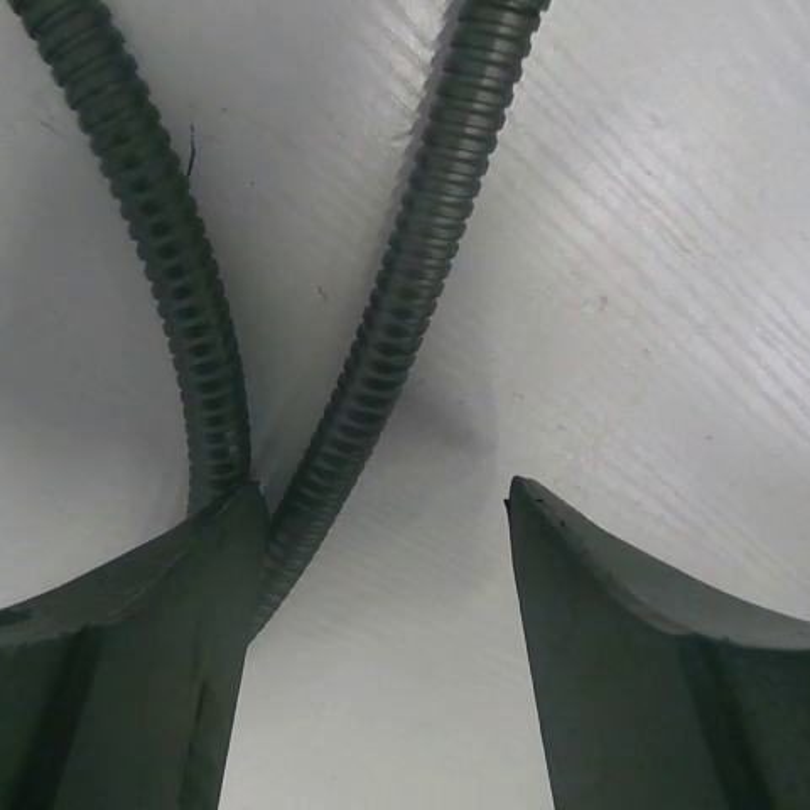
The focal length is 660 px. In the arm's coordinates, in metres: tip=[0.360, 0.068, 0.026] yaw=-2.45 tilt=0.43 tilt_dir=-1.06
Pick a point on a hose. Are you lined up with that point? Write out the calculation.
Hose: at (490, 41)
Spot straight below the gripper: (382, 457)
Error right in the image ≈ 0.019 m
Error up in the image ≈ 0.090 m
Image right, in the arm's axes = (cos(yaw), sin(yaw)) = (cos(-2.45), sin(-2.45)) = (-0.770, -0.638)
Image up, in the arm's axes = (-sin(yaw), cos(yaw)) = (0.638, -0.770)
Move = error right × image right + error up × image up = 0.019 × (-0.770, -0.638) + 0.090 × (0.638, -0.770) = (0.043, -0.081) m
New position = tip + move = (0.360, 0.068) + (0.043, -0.081) = (0.403, -0.013) m
Length of the move = √(0.043² + (-0.081)²) = 0.092 m
Lined up (within 0.02 m)? 0.092 ≥ 0.02, so no
